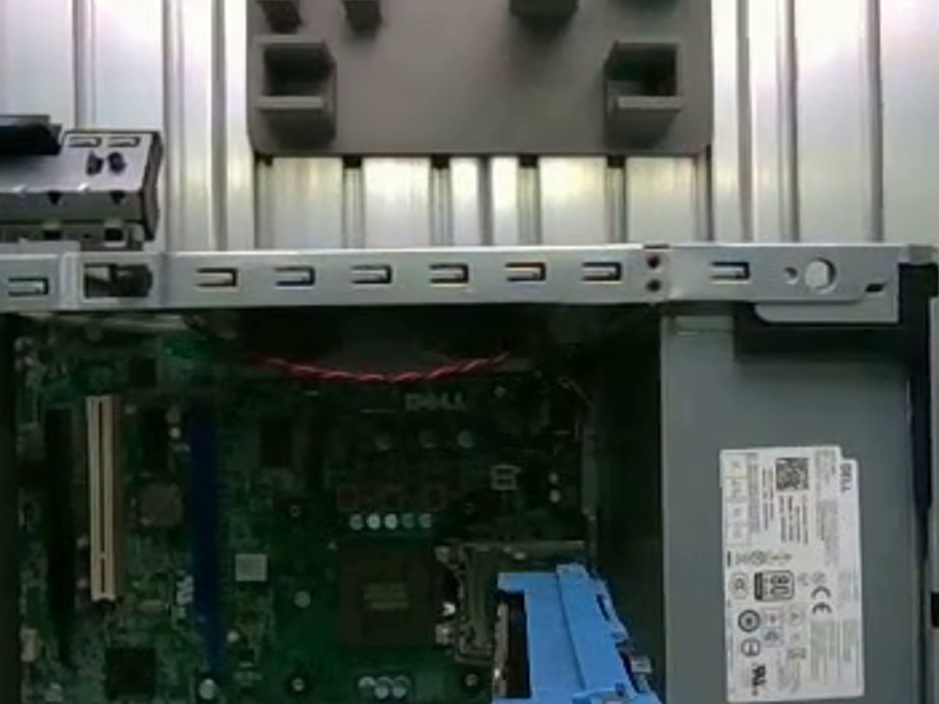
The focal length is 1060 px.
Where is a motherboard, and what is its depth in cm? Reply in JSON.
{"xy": [268, 542], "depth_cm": 45.6}
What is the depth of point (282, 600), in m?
0.457
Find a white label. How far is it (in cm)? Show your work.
Location: (790, 499)
Edges: (788, 448), (796, 699)
Apparent size = √((796 - 788)² + (699 - 448)²) = 251 px
True size ≈ 7.7 cm
Depth = focal length × true size / apparent size = 1060 × 7.7 / 251 = 32.5 cm
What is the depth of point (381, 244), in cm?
47.2
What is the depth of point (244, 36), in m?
0.470
